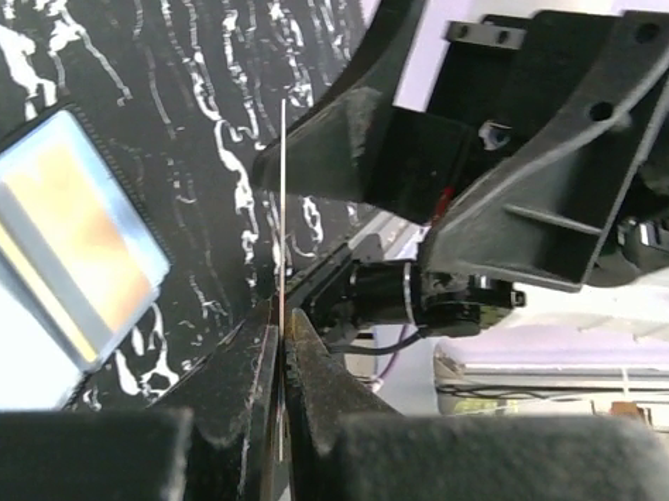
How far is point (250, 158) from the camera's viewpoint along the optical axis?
403mm

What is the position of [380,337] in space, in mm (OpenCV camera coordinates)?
(46, 90, 574)

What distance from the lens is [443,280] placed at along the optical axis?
47.9 centimetres

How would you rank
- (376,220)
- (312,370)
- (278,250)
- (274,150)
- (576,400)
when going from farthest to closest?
1. (576,400)
2. (376,220)
3. (278,250)
4. (274,150)
5. (312,370)

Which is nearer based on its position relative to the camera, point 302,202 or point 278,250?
point 278,250

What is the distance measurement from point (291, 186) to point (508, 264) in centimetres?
8.9

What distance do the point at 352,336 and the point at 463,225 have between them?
14.21 inches

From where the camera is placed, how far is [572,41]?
215mm

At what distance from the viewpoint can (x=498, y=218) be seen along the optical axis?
185 mm

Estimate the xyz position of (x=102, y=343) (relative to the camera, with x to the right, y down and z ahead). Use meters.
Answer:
(-0.105, 0.042, 0.243)

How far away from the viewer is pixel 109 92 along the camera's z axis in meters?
0.278

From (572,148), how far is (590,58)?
0.144ft

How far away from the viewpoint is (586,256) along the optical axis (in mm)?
206

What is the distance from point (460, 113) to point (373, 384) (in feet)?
1.238

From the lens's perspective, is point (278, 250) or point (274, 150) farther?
point (278, 250)

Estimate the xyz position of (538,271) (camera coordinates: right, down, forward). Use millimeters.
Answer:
(74, 8, 208)

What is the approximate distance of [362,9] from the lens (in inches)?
26.67

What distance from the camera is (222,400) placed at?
0.083 m

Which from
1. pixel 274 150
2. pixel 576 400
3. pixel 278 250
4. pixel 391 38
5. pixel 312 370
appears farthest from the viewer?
pixel 576 400

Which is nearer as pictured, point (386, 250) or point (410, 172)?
point (410, 172)

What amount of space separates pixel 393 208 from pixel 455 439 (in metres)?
0.237

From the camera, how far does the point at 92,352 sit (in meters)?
0.238

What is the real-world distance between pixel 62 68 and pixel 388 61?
15.2 centimetres
